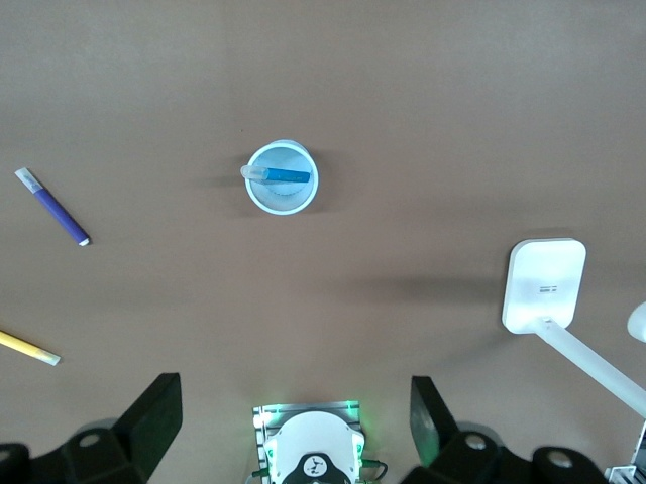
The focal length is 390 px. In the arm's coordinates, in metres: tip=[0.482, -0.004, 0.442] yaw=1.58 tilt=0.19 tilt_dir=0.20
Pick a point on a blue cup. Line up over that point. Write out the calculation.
Blue cup: pixel (284, 199)
Where the gripper would land: (303, 207)
Gap right in the image ~ -0.028 m
Gap up in the image ~ 0.000 m
Image right, in the arm's axes = (cos(yaw), sin(yaw)) = (cos(1.58), sin(1.58)) = (-0.009, 1.000)
Image up, in the arm's axes = (-sin(yaw), cos(yaw)) = (-1.000, -0.009)
Move = gap right * image right + gap up * image up = -0.028 * (-0.009, 1.000) + 0.000 * (-1.000, -0.009) = (0.000, -0.028) m
Goal = tip + move = (0.482, -0.004) + (0.000, -0.028) = (0.482, -0.032) m
Distance to move = sqrt(0.000**2 + (-0.028)**2) = 0.028 m
Lined up before moving (within 0.02 m)? 0.028 >= 0.02, so no
